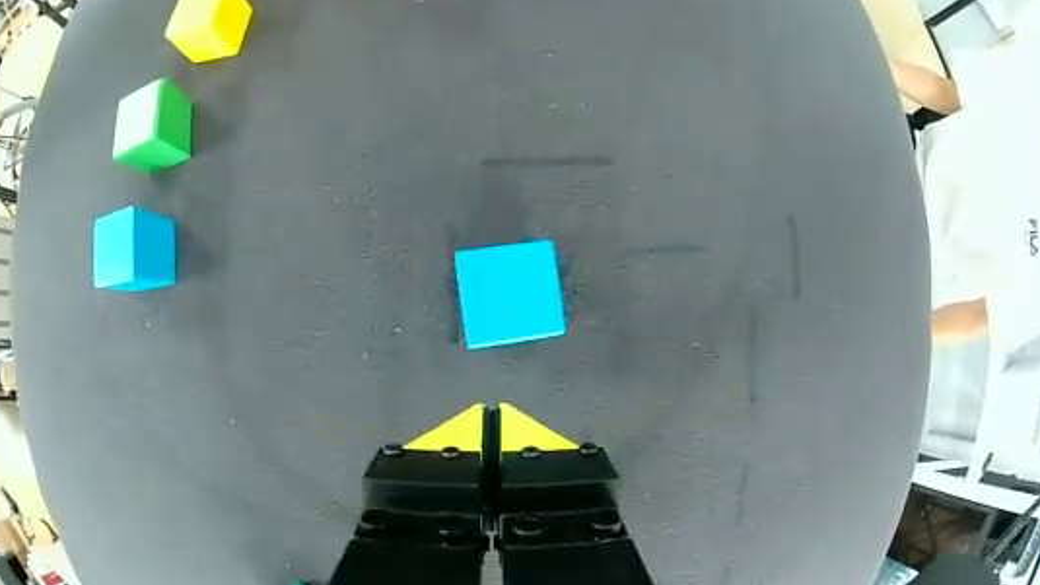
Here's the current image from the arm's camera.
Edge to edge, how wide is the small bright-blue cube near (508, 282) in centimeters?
roughly 3.1 centimeters
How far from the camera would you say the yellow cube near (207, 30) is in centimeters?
roughly 12.5 centimeters
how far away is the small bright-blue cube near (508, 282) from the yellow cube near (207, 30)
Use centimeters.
roughly 17.3 centimeters
